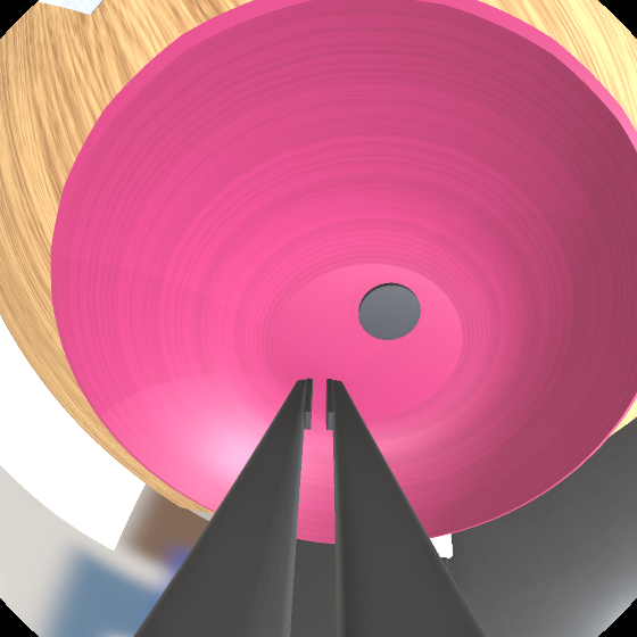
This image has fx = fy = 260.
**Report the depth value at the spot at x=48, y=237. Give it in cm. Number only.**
8.5

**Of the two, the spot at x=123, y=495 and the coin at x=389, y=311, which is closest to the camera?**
coin at x=389, y=311

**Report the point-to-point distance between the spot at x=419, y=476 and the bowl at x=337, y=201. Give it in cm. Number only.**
12.0

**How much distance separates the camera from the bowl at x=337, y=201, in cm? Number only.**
6.1

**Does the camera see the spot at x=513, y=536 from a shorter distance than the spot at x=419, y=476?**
No

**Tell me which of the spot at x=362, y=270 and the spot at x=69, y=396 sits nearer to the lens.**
spot at x=362, y=270

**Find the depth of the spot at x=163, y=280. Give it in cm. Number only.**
6.2

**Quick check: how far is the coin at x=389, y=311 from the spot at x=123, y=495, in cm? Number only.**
56.0

